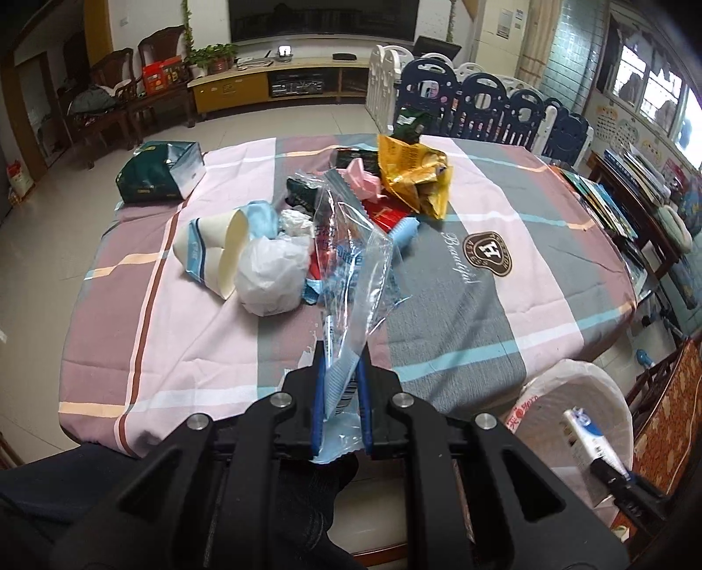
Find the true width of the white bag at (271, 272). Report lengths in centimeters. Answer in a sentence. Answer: The span of the white bag at (271, 272) from edge to edge is 6.2 cm.
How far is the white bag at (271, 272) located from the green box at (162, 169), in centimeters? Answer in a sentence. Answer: Going straight from the white bag at (271, 272) to the green box at (162, 169) covers 30.5 cm.
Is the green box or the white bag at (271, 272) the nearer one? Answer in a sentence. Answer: In the depth comparison of the green box and the white bag at (271, 272), the closer one is the white bag.
